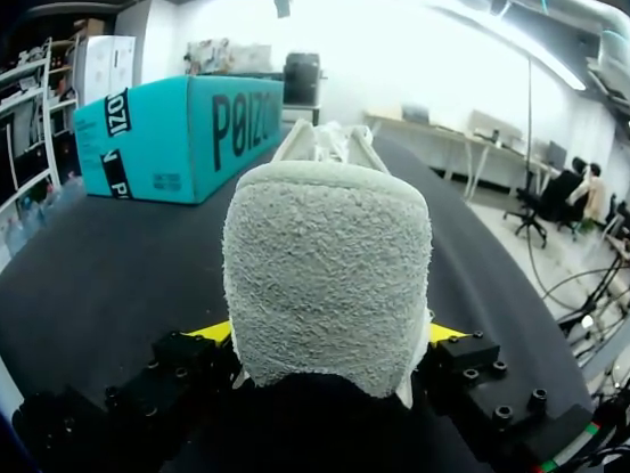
The range from the camera to the spot at x=497, y=57 is 1.87 meters.
The range from the camera to the spot at x=284, y=67 is 2.10 meters.
The range from the camera to the spot at x=247, y=111 is 0.35 meters.
The range from the camera to the spot at x=450, y=94 is 2.35 meters.
